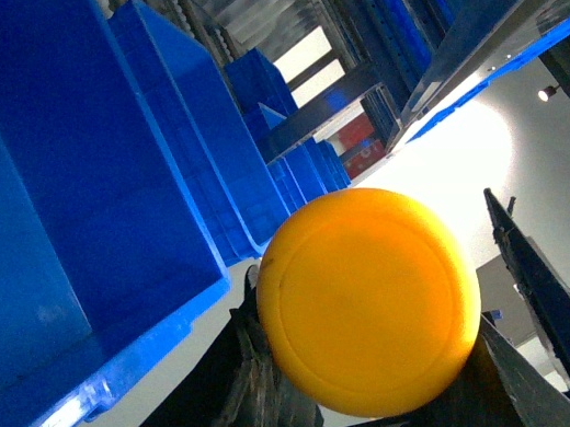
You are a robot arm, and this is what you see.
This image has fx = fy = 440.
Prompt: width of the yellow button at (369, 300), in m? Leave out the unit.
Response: 0.036

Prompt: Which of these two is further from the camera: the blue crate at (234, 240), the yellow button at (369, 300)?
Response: blue crate

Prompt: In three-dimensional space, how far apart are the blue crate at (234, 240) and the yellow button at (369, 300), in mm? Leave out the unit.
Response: 525

